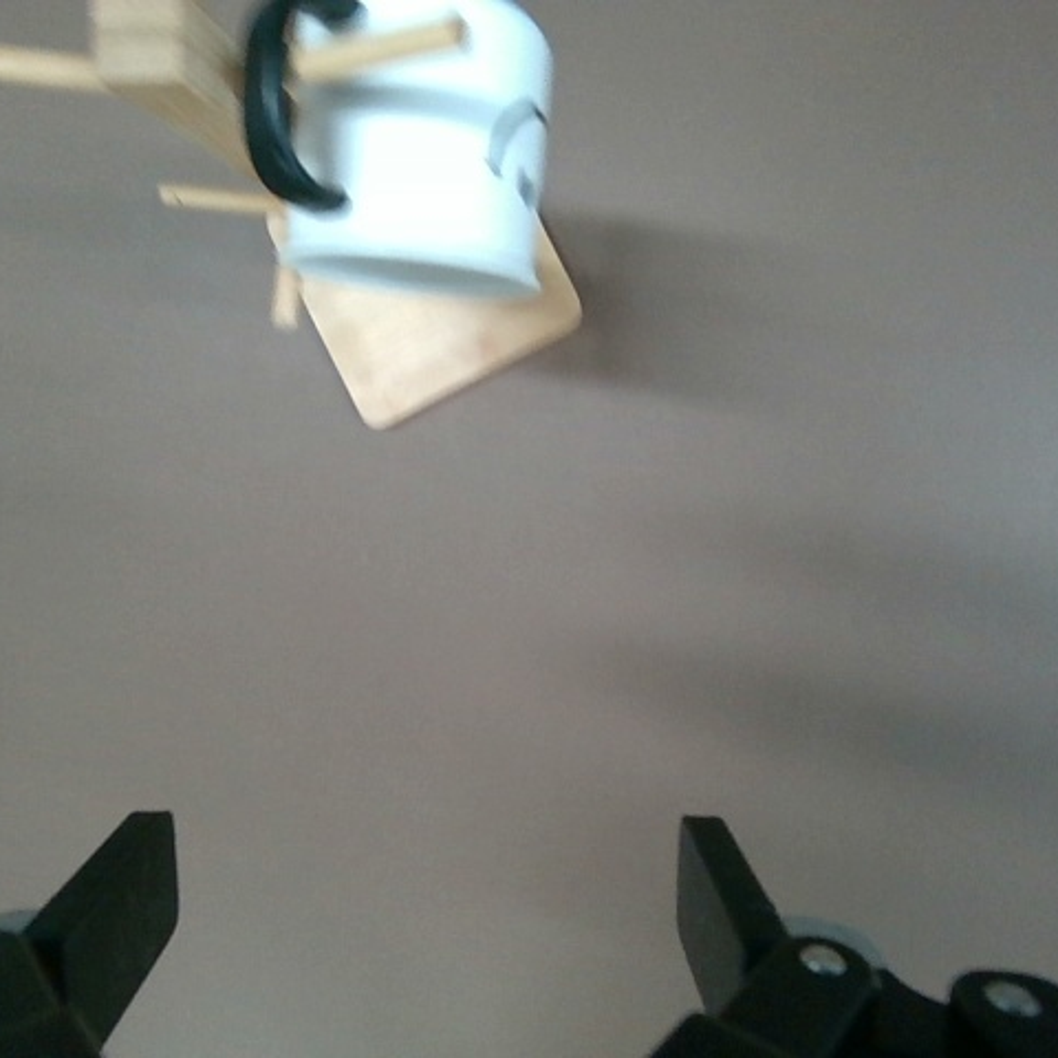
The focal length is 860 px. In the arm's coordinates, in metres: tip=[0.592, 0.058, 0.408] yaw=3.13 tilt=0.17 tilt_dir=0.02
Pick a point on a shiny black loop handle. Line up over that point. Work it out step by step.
Shiny black loop handle: pixel (281, 170)
Where the gripper would land: (570, 574)
Error right in the image ~ -0.063 m
Error up in the image ~ 0.162 m
Image right, in the arm's axes = (cos(yaw), sin(yaw)) = (cos(3.13), sin(3.13)) = (-1.000, 0.012)
Image up, in the arm's axes = (-sin(yaw), cos(yaw)) = (-0.012, -1.000)
Move = error right * image right + error up * image up = -0.063 * (-1.000, 0.012) + 0.162 * (-0.012, -1.000) = (0.061, -0.163) m
Target = tip + move = (0.592, 0.058) + (0.061, -0.163) = (0.653, -0.105) m
Distance to move = sqrt(0.061**2 + (-0.163)**2) = 0.174 m
Lined up to begin with (within 0.02 m)? 0.174 >= 0.02, so no
